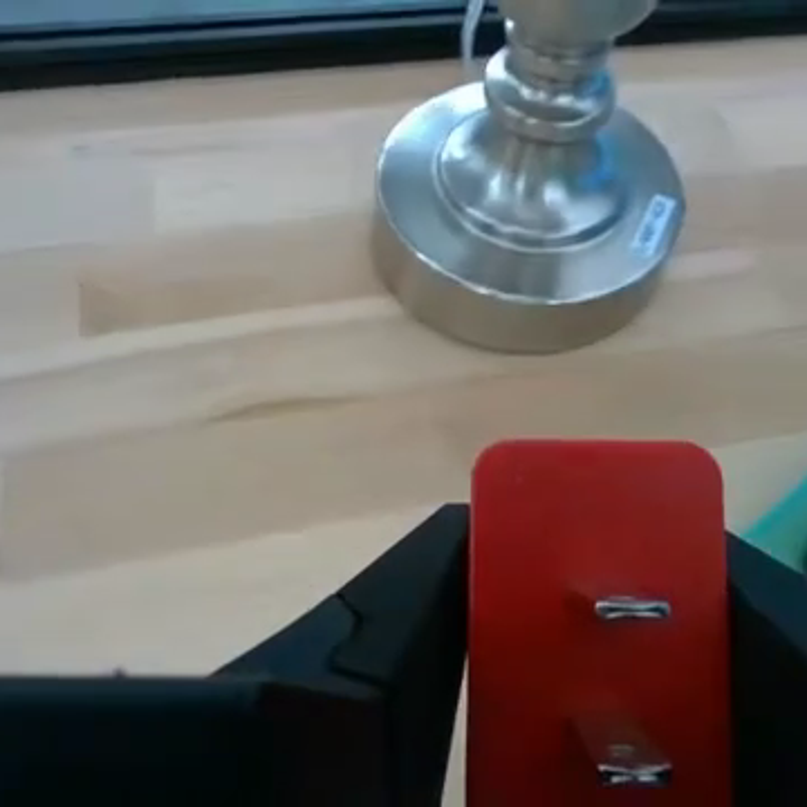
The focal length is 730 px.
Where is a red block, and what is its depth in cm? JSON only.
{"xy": [595, 512], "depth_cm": 8.0}
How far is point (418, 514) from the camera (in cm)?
25.8
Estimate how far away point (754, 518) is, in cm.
27.0
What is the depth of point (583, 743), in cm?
7.5
